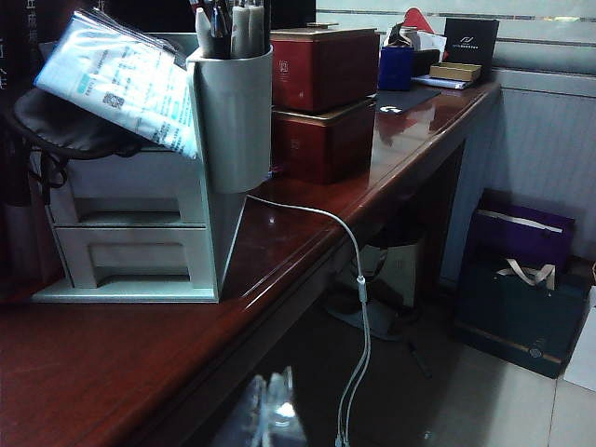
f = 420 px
Query: Could you work out how far sideways the hand has to go to line up with the grey-white drawer organiser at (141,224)?
Result: 12.1 cm left, more or less.
Query: How deep is the pen cup relative to the fingertips, in the gripper's pointing direction?
Result: The pen cup is 22.4 cm ahead.
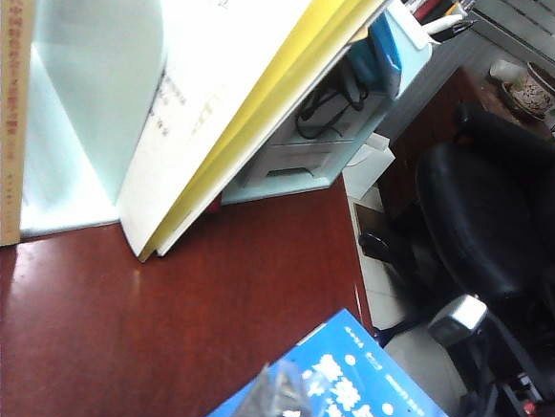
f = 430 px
Query: Could you work out how far sideways the hand has to go to line up with the book at (382,397)?
Result: 6.0 cm right, more or less.
Query: How deep is the mint bookshelf at (77,128) relative to the fingertips, in the gripper's pointing direction?
Result: The mint bookshelf at (77,128) is 27.6 cm ahead.
